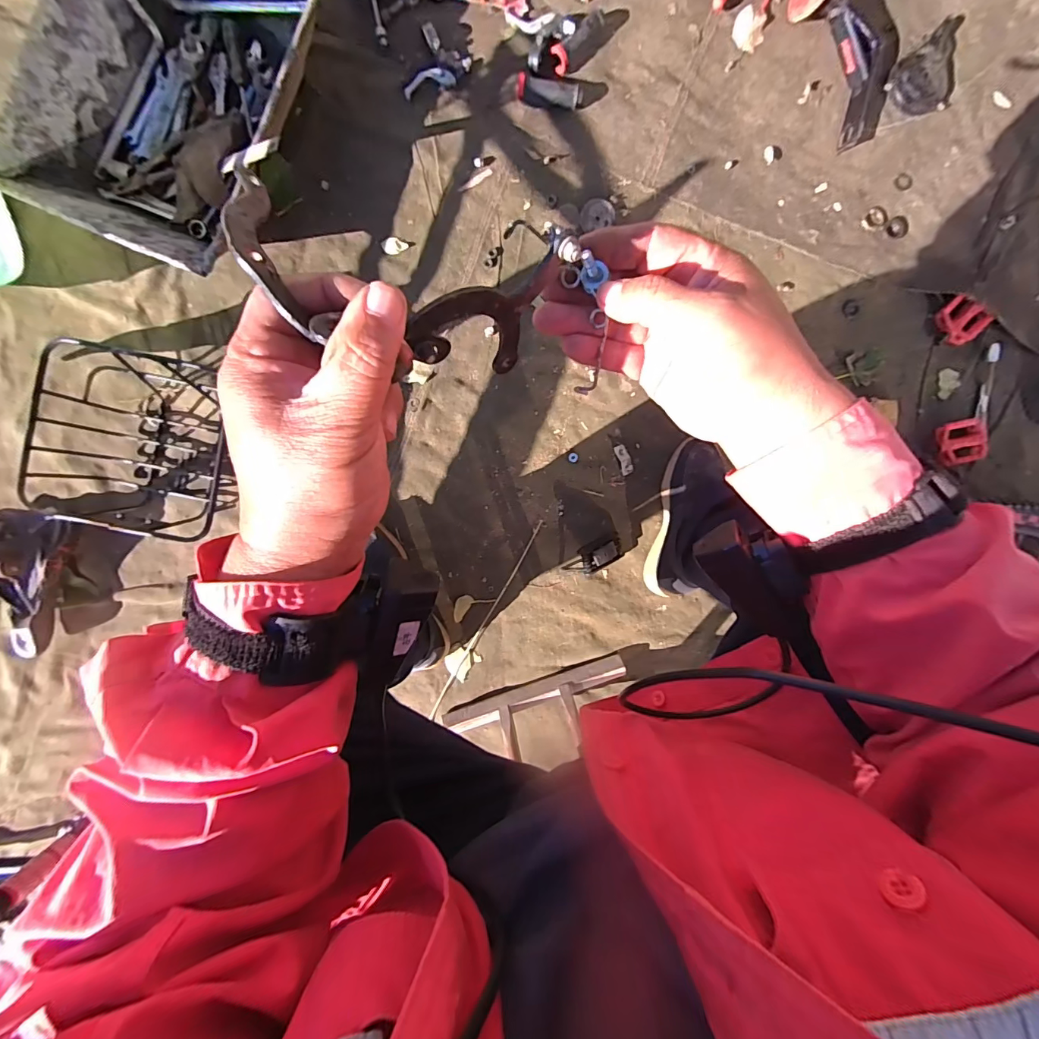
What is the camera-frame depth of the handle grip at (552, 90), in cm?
71.3
